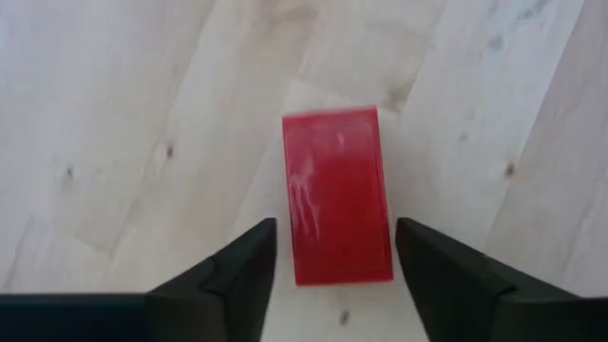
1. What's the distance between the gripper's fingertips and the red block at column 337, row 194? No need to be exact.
About 2cm from the red block at column 337, row 194.
